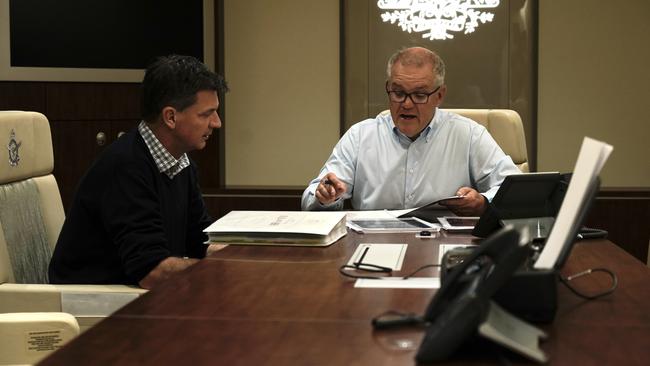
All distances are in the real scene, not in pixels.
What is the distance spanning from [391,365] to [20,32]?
12.2ft

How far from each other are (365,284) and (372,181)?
1.68 meters

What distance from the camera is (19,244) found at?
2527mm

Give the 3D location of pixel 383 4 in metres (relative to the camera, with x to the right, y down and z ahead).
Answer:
(0.35, -1.06, 5.41)

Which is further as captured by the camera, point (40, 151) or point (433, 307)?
point (40, 151)

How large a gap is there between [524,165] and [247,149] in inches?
93.3

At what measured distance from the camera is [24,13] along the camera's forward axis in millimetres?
4473

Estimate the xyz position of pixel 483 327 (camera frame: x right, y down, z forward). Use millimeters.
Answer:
(224, 205, 1284)

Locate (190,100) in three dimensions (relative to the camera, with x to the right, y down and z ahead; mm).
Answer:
(-397, -244, 2680)

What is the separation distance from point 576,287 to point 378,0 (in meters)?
3.82

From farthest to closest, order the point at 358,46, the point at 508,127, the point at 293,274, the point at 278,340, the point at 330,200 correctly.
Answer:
the point at 358,46 > the point at 508,127 > the point at 330,200 > the point at 293,274 > the point at 278,340

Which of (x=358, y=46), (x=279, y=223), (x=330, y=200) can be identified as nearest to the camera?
(x=279, y=223)

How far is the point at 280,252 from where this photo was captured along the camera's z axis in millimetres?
2309

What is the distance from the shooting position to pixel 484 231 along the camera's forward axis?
2.45 meters

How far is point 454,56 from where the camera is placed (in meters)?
5.36

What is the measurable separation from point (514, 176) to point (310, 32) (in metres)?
3.39

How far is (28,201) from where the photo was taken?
2570 mm

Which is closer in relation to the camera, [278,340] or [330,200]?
[278,340]

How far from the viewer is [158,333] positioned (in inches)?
57.5

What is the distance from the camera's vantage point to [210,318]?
156cm

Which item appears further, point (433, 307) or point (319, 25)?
point (319, 25)

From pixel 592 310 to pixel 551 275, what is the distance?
185mm

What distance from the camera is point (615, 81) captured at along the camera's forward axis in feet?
17.7
